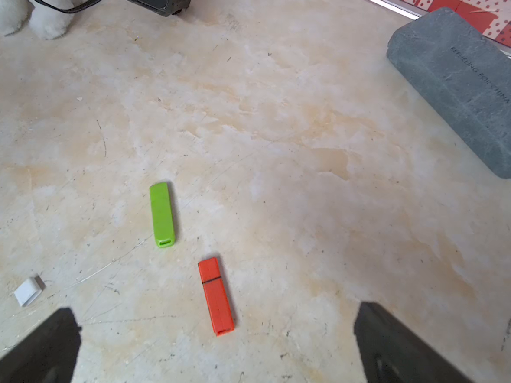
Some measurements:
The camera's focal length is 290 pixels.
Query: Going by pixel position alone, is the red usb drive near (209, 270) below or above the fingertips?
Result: Above.
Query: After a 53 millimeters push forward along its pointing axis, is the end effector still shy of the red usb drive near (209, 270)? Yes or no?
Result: Yes.
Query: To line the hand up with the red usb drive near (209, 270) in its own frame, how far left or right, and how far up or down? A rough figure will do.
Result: Left: 5 millimeters; down: 101 millimeters.
